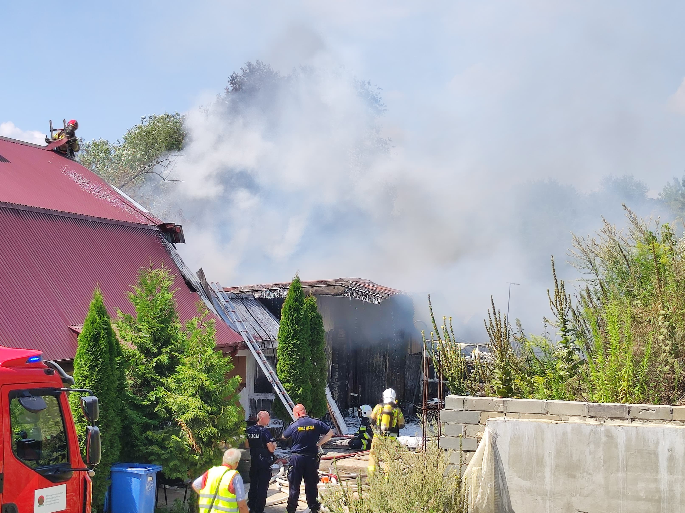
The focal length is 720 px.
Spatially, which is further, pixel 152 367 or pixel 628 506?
pixel 152 367

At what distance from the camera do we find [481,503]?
6.87 metres

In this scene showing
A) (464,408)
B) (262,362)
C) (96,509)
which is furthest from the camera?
(262,362)

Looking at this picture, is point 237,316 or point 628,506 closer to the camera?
point 628,506

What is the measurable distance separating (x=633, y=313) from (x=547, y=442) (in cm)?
306

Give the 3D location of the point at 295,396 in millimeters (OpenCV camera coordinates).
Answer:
(-1053, 3124, 16124)

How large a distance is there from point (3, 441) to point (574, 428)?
16.3 feet

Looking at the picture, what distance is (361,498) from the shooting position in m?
6.62

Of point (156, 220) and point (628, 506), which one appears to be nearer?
point (628, 506)

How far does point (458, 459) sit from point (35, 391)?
413 cm

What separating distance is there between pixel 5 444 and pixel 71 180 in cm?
1223

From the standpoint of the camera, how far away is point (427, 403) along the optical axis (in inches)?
590

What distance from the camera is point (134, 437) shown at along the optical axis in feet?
33.1

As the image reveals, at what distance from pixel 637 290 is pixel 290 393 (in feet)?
28.3

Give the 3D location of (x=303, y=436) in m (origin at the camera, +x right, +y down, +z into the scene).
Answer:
(-0.56, 2.61, 10.45)

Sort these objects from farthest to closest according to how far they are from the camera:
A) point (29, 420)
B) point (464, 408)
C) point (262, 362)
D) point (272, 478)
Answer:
point (262, 362), point (272, 478), point (464, 408), point (29, 420)

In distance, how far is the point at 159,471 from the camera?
34.6 feet

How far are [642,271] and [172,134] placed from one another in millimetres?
36843

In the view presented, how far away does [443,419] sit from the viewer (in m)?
7.47

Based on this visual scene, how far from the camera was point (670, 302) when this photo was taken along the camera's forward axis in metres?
8.96

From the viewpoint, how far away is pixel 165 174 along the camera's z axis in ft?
136

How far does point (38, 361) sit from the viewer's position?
6.41 m

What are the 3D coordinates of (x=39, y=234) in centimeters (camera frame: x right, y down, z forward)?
(-572, -41, 1352)
